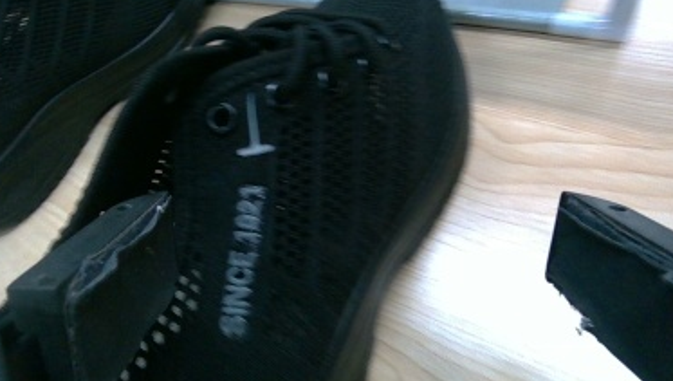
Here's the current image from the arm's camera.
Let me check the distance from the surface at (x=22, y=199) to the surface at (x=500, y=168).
28.9 cm.
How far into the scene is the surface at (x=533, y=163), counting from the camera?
18.1 cm.
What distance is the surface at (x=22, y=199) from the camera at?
24.8 cm.
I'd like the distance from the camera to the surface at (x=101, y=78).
27.7 cm.
